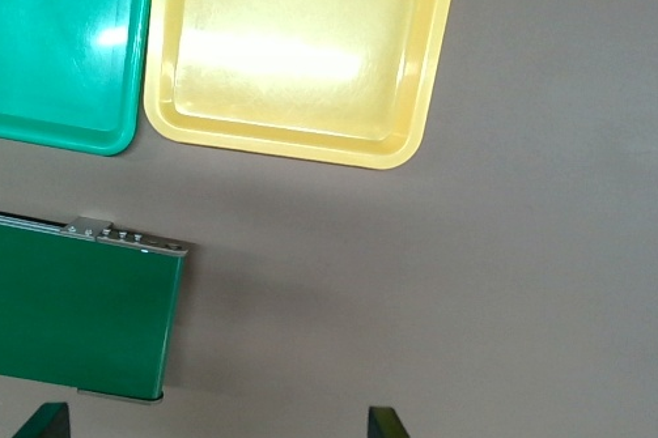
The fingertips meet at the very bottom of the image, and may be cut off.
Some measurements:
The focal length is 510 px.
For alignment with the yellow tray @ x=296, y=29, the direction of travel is right.
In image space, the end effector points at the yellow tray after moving up.
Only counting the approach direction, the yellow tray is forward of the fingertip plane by thirty-four centimetres.
